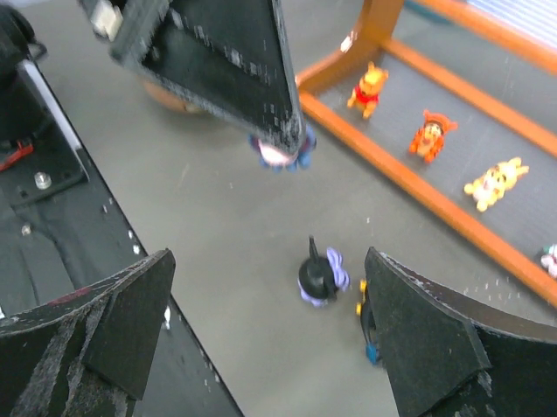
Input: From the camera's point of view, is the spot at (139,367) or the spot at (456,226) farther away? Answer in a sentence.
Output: Between the spot at (456,226) and the spot at (139,367), the one lying at greater depth is the spot at (456,226).
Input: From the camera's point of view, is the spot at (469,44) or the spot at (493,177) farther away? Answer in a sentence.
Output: Between the spot at (493,177) and the spot at (469,44), the one lying at greater depth is the spot at (469,44).
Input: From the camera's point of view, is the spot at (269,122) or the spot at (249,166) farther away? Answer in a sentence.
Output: Between the spot at (249,166) and the spot at (269,122), the one lying at greater depth is the spot at (249,166).
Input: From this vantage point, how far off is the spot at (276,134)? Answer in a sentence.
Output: Along the camera's viewing axis, the spot at (276,134) is 0.155 meters out.
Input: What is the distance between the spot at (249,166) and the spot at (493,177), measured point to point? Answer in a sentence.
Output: The spot at (249,166) and the spot at (493,177) are 0.234 meters apart.
